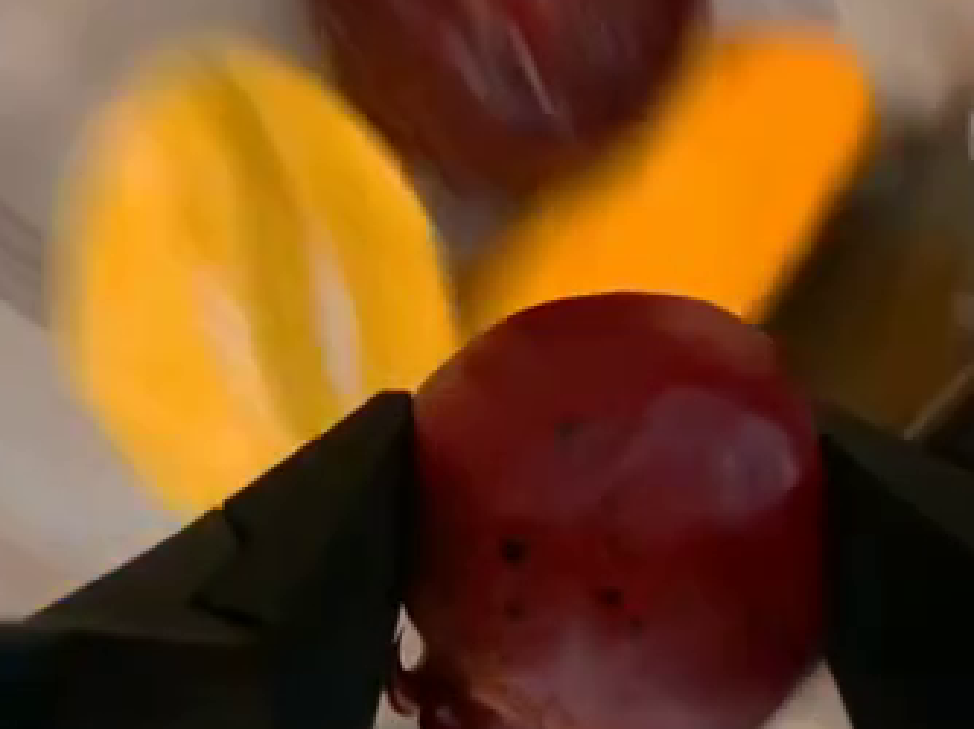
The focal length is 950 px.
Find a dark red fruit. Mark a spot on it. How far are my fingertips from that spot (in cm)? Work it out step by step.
Where the fingertips would meet: pixel (602, 431), depth ≈ 10.9 cm
Dark red fruit: pixel (613, 599), depth ≈ 8.1 cm
Ahead = object depth - fingertip depth = 8.1 - 10.9 = -2.8 cm
Right of the fingertips ≈ -0.2 cm
Down from the fingertips ≈ 1.0 cm
Total distance = √(ahead² + right² + down²) = √((-2.8)² + (-0.2)² + 1.0²) = 3.0 cm
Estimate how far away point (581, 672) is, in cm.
8.2
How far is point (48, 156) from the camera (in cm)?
20.8
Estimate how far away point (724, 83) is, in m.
0.182
